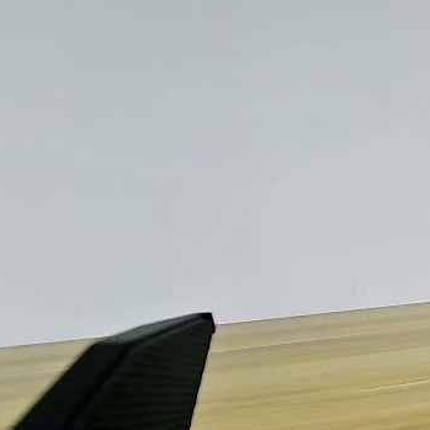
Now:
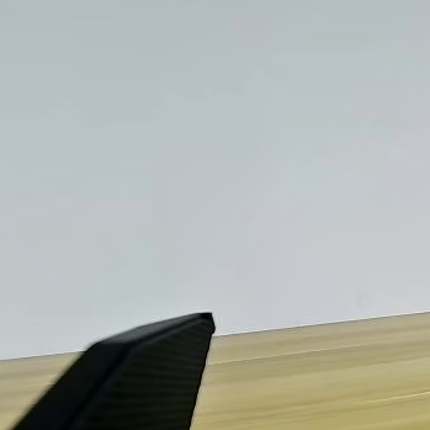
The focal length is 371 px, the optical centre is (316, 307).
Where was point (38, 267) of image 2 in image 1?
[29, 255]
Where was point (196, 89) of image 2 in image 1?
[189, 72]
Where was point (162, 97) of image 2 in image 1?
[154, 81]
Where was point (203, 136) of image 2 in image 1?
[197, 121]
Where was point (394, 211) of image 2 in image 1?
[391, 200]
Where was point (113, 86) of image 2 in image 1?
[104, 69]
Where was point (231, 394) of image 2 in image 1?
[225, 384]
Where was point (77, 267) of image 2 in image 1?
[68, 255]
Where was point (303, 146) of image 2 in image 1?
[299, 132]
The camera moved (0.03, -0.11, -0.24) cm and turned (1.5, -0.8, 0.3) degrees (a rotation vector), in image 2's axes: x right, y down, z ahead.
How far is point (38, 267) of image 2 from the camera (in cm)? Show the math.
In image 1: (29, 255)
Lens distortion: small
Without the rotation = (29, 255) rotated by (-1.5, 0.8, -0.3) degrees = (38, 267)
Shift in x = 38 - 38 = 0 px, too small to triangulate
Depth ≈ 56.3 cm
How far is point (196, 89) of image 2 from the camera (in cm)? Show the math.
In image 1: (189, 72)
Lens distortion: small
Without the rotation = (189, 72) rotated by (-1.5, 0.8, -0.3) degrees = (196, 87)
Shift in y = 87 - 89 = -2 px, too small to triangulate
Depth ≈ 53.2 cm
